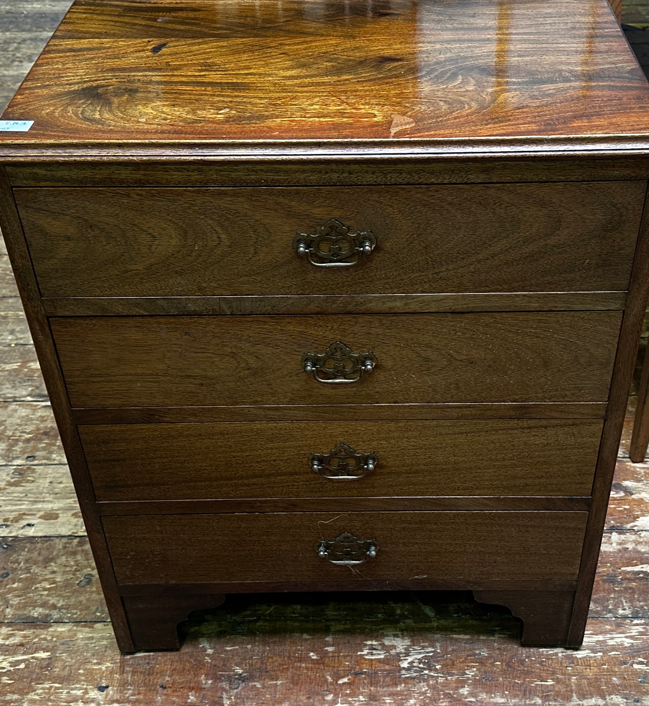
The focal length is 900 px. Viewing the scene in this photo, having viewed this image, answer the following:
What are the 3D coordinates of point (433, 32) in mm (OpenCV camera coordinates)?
(134, -394, 1098)

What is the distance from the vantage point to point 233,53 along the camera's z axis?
3.51 ft

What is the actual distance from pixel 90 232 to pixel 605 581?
0.99 m

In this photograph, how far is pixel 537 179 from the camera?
912mm

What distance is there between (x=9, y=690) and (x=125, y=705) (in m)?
0.18

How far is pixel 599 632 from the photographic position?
1377 millimetres

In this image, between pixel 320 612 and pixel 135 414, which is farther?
pixel 320 612

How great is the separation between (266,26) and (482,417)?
56cm

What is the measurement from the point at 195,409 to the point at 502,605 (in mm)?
560

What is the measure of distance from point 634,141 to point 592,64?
0.58ft

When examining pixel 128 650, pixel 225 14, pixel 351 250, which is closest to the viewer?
pixel 351 250

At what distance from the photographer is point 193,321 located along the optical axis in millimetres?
1025

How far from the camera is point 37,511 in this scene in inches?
62.7

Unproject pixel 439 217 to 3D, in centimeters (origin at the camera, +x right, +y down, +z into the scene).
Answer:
(12, -14, 94)

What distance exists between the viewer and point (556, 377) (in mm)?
1063

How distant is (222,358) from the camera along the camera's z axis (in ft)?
3.46

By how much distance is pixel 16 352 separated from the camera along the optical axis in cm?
192

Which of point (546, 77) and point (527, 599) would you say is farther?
point (527, 599)

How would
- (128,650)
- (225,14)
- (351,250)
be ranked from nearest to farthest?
(351,250), (225,14), (128,650)

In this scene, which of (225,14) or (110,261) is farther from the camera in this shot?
(225,14)

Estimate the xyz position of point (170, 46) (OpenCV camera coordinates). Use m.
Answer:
(-0.19, -0.37, 1.08)

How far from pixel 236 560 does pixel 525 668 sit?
0.46 m

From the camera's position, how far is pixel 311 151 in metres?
0.89
